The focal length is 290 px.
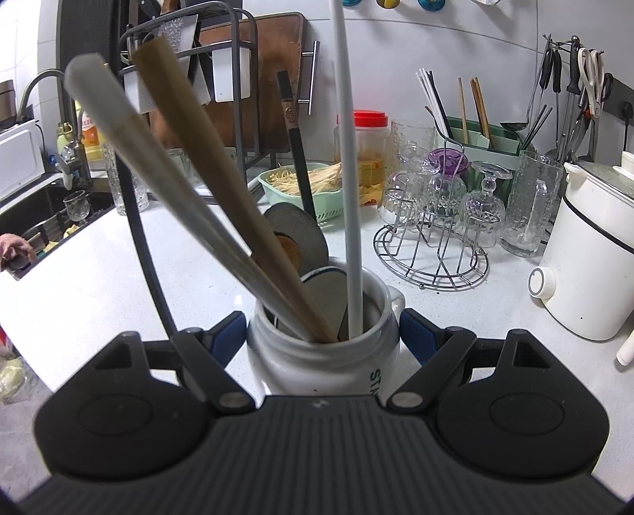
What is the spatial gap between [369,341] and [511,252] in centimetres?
41.3

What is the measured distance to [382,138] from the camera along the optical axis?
48.3 cm

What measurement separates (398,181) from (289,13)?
16.29 inches

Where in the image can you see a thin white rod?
[349,166]

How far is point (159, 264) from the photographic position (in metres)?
0.371

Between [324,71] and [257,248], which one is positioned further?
[324,71]

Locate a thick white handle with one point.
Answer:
[131,131]

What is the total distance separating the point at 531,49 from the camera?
14.38 inches

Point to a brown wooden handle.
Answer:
[206,159]

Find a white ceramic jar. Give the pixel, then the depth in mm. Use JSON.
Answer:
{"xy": [317, 361], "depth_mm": 106}

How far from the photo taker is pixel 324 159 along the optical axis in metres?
0.617

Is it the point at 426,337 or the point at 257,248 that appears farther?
the point at 426,337

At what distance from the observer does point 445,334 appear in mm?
95

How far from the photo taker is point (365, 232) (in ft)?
1.484

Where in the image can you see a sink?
(48, 222)

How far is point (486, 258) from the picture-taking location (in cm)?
38.1

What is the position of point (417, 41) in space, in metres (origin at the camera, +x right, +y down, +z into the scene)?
(0.182, -0.382, 0.436)

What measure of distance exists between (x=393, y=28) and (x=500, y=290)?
49.1 centimetres

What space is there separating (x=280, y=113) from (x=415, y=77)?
270mm

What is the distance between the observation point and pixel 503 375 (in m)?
0.057

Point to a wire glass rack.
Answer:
(432, 238)

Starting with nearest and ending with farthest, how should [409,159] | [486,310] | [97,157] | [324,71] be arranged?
[486,310] → [409,159] → [324,71] → [97,157]

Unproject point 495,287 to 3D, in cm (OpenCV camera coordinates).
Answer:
(23.2, 5.7, 33.6)
